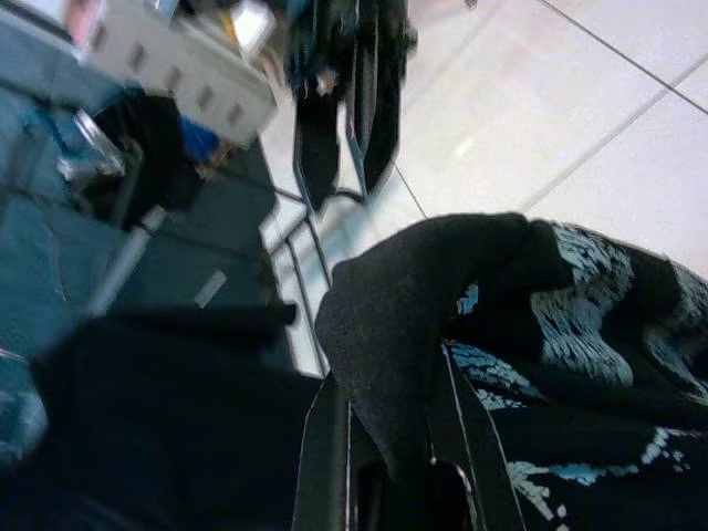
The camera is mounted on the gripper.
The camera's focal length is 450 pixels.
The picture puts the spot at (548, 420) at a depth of 10.5 centimeters.
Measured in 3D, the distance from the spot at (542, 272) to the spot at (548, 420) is 4.1 centimeters.
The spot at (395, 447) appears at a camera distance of 6.9 centimeters.
